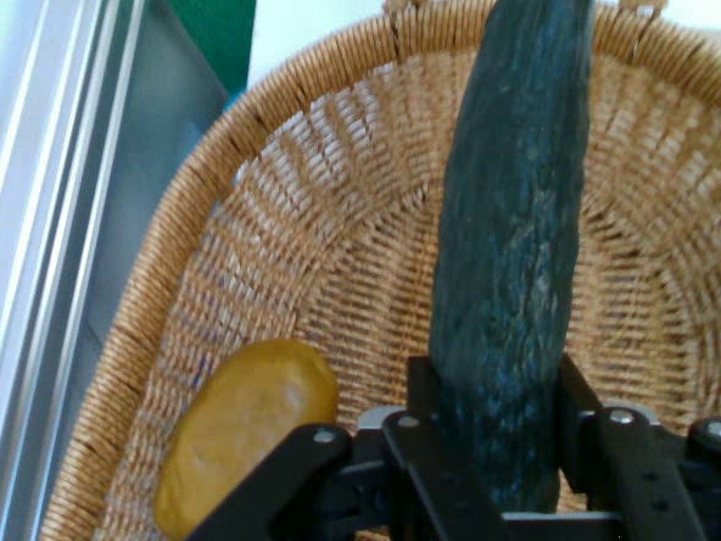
Query: From the spot at pixel (454, 490), how far is the spot at pixel (107, 121)?
(A) 467 mm
(B) 213 mm
Result: A
Query: Farther one, the spot at pixel (107, 121) or the spot at pixel (564, 132)?
(A) the spot at pixel (564, 132)
(B) the spot at pixel (107, 121)
Result: B
Query: What's the depth of the spot at pixel (527, 79) in this frame?
(A) 152 mm
(B) 33 mm
(C) 327 mm
(D) 71 mm
Result: A
Query: Is the spot at pixel (288, 1) at less than 300 mm from the camera?
(A) No
(B) Yes
Result: A
Query: Let me know the depth of the spot at pixel (80, 35).
(A) 313 mm
(B) 514 mm
(C) 845 mm
(D) 190 mm
Result: B
Query: How far does the camera sit from the spot at pixel (454, 490)?
(A) 76 mm
(B) 158 mm
(C) 52 mm
(D) 109 mm
Result: D
Query: how far apart the spot at pixel (80, 35) and the spot at pixel (379, 322)
(A) 329 mm
(B) 562 mm
Result: A
